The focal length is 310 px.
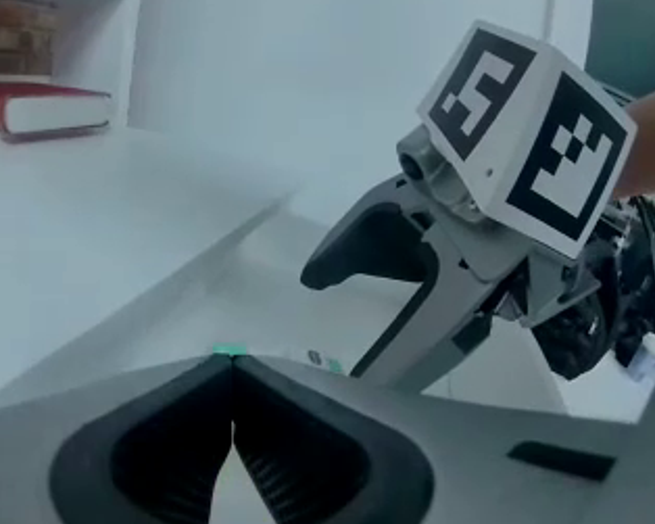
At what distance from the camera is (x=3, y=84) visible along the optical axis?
27.4 centimetres

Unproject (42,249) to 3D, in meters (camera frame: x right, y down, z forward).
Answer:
(-0.155, 0.000, 0.130)

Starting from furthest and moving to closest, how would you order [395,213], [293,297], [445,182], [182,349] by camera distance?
[293,297], [182,349], [395,213], [445,182]

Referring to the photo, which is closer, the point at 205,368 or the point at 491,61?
the point at 205,368

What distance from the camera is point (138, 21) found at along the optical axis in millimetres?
635

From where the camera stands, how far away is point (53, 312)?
0.103 meters

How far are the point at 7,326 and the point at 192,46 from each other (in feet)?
2.797

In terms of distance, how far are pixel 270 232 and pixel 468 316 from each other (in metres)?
0.341

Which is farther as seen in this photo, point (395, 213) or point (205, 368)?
point (395, 213)

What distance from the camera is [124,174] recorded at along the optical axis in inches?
10.40

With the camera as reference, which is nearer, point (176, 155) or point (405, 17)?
point (176, 155)

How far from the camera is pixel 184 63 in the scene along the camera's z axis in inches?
26.69

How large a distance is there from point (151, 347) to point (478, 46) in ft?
1.017

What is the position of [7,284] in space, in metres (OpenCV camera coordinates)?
(-0.146, 0.019, 0.100)

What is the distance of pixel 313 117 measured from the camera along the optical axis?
69.4cm

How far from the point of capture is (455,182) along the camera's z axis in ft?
0.528

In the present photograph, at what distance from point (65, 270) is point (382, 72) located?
0.704 m

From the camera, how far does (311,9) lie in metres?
0.585

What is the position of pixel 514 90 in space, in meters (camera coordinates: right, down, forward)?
(0.074, -0.060, 0.108)

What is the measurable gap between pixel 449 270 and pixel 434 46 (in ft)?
2.119

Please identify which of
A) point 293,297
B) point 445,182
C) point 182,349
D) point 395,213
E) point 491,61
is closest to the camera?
point 491,61

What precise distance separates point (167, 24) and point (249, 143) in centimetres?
42.8

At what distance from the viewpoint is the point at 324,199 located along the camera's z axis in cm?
77.4
